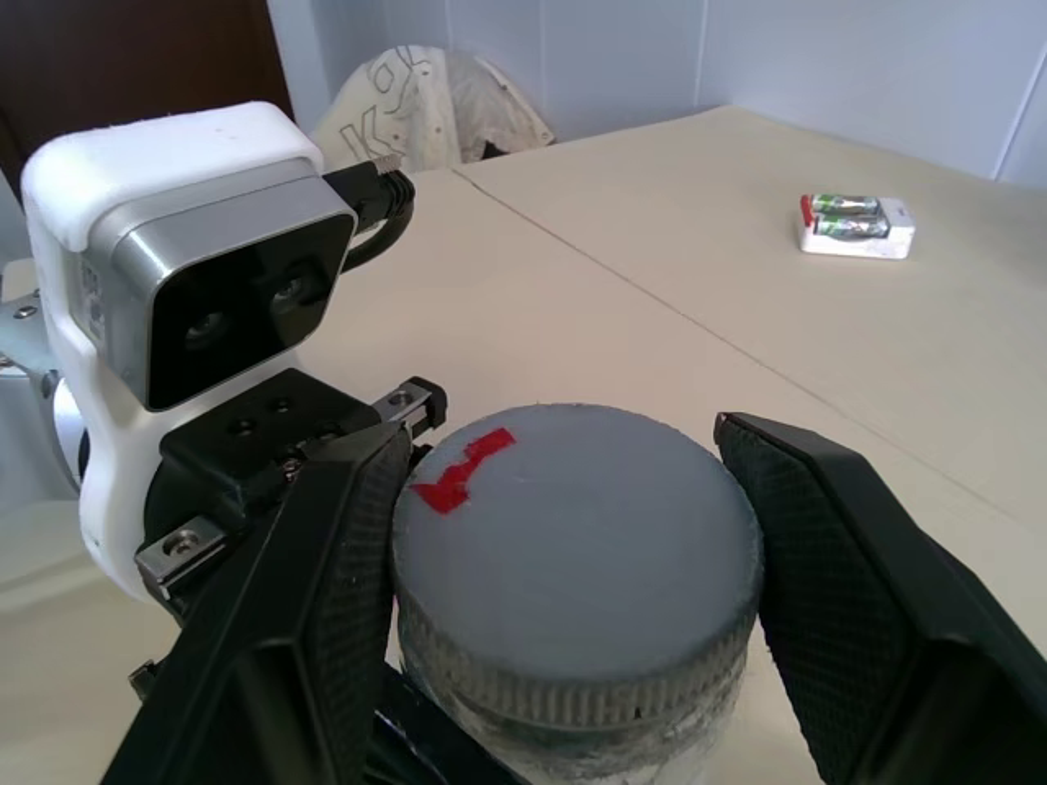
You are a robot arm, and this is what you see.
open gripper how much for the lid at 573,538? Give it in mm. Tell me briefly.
Width-wise, the lid at 573,538 comes in at 44 millimetres.
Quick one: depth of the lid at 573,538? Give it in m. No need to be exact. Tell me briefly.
Along the camera's viewing axis, the lid at 573,538 is 0.08 metres out.
